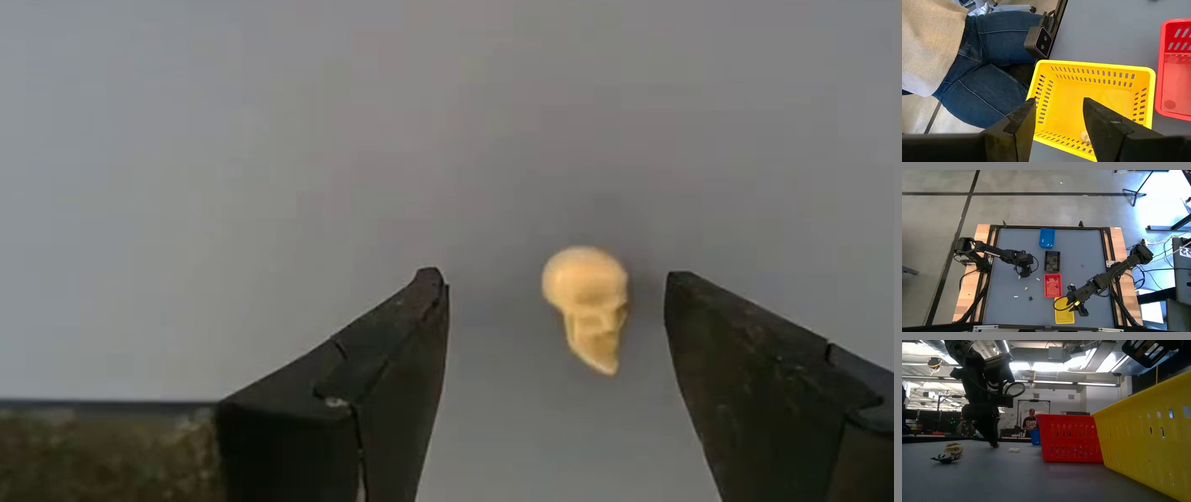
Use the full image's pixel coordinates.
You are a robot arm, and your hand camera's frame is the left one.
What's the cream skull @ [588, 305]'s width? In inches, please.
~0.5 in.
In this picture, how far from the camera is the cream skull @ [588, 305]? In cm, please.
~10.4 cm.
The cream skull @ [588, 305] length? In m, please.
~0.023 m.
